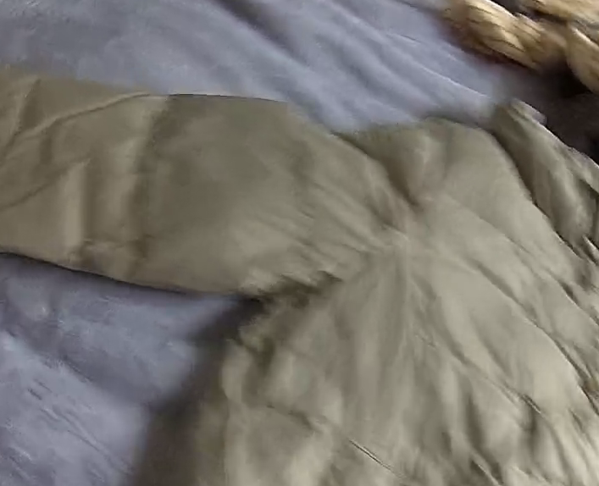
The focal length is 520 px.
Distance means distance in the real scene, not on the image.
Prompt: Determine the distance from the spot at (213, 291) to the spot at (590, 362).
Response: roughly 0.300m

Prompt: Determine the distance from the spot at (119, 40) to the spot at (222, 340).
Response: roughly 0.264m

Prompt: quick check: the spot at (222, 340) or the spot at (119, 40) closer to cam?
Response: the spot at (222, 340)

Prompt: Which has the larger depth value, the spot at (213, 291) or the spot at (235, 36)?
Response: the spot at (235, 36)

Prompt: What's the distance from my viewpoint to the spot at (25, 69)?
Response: roughly 0.341m

